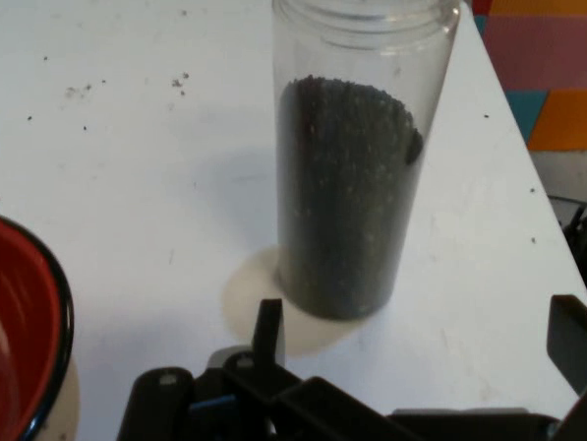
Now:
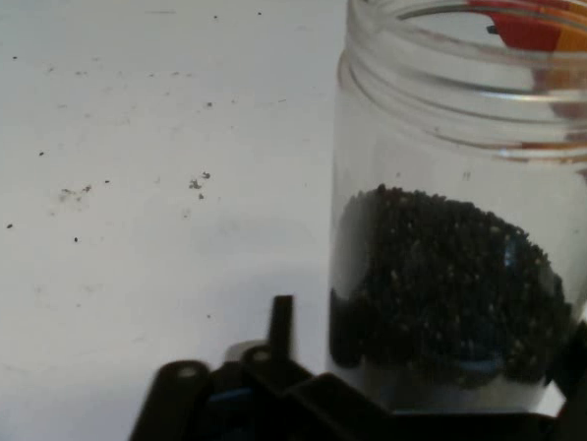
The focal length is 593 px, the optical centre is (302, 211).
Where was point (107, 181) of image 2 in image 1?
[104, 81]
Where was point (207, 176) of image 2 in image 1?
[186, 76]
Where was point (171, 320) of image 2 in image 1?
[165, 186]
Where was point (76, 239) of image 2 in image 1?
[85, 128]
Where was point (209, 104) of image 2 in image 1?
[184, 13]
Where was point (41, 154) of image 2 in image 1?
[45, 58]
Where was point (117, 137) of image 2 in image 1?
[107, 43]
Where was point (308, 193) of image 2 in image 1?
[268, 89]
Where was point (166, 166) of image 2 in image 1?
[151, 68]
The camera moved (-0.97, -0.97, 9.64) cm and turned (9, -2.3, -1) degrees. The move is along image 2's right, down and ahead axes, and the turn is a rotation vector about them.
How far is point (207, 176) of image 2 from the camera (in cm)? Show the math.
Match in image 1: (186, 76)
Lens distortion: small
With the camera's turn undone = (186, 76) rotated by (-9, 2.3, 1) degrees = (214, 170)
Shift in x = 214 - 207 = 7 px, too small to triangulate
Depth ≈ 36.6 cm
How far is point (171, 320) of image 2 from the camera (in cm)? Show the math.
Match in image 1: (165, 186)
Lens distortion: small
With the camera's turn undone = (165, 186) rotated by (-9, 2.3, 1) degrees = (189, 277)
Shift in y = 277 - 320 = -43 px
Pixels from centre = 277 - 211 = 66 px
Depth = (focal length * move down - pixels from centre * move ahead) / shift = (593 * (-0.97) - 66 * 9.64) / (-43) = (-575.21 - 636.24) / (-43) = -1211.45 / (-43) = 28.2 cm
